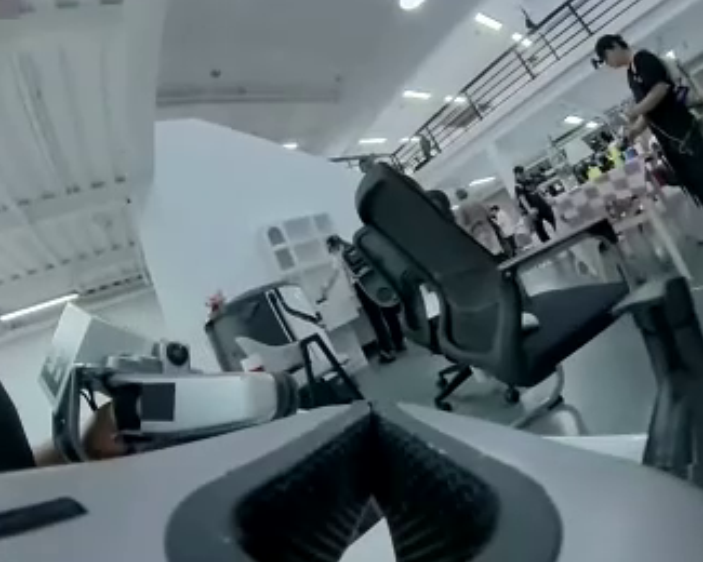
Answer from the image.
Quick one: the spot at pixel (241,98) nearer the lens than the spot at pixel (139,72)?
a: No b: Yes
a
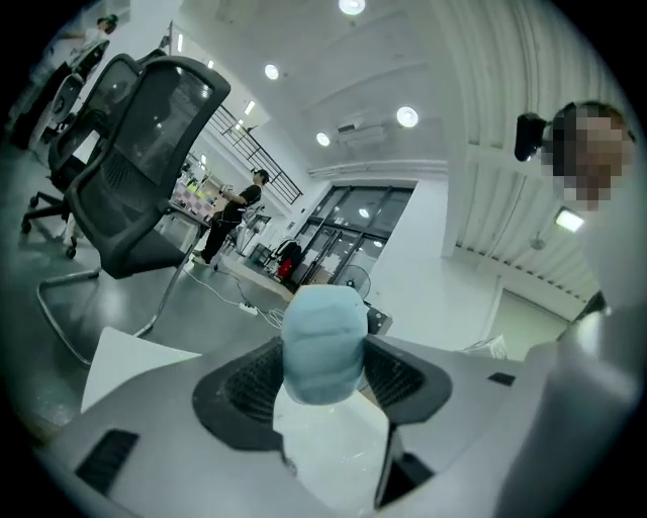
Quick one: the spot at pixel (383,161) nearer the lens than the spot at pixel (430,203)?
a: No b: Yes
a
